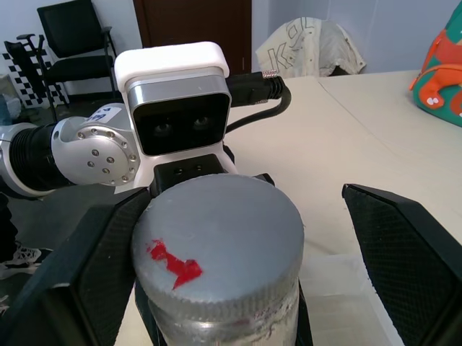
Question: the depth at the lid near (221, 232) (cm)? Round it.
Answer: 8

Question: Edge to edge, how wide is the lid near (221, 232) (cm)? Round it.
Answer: 5

